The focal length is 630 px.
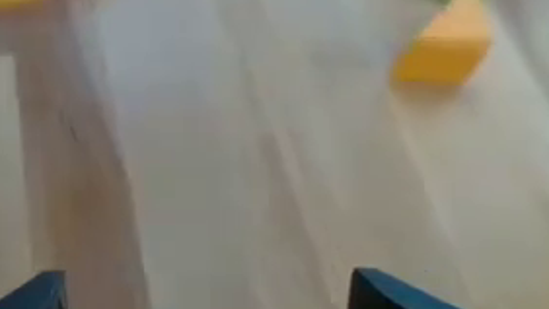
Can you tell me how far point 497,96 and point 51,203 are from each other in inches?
9.18

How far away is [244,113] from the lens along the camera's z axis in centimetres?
30.8

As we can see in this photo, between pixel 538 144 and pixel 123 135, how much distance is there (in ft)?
0.67

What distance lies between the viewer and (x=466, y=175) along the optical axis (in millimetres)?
319

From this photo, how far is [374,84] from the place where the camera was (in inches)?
13.34

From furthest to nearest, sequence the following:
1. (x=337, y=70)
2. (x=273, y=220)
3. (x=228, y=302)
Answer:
(x=337, y=70) > (x=273, y=220) > (x=228, y=302)

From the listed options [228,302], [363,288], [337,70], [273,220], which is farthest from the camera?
[337,70]

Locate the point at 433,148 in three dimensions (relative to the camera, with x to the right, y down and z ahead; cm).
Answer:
(7.4, -0.2, 32.4)

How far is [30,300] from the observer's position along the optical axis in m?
0.09

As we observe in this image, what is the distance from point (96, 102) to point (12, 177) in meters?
0.06

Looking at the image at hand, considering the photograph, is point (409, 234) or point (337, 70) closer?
point (409, 234)

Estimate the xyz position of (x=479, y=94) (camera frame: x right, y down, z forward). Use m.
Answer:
(0.103, -0.030, 0.352)

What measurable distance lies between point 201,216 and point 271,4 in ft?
0.46

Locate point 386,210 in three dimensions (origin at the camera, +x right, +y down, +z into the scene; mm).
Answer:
(49, 26, 297)

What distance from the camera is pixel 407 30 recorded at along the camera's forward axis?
14.46 inches

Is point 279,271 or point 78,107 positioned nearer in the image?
point 279,271

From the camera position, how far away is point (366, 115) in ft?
1.07

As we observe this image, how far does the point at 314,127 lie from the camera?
0.31 m

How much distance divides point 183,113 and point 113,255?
81 millimetres

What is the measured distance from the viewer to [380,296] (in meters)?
0.10

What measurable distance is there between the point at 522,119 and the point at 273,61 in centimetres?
12.9

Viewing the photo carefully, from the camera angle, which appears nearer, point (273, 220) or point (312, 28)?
point (273, 220)

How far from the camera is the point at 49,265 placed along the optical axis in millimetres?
242
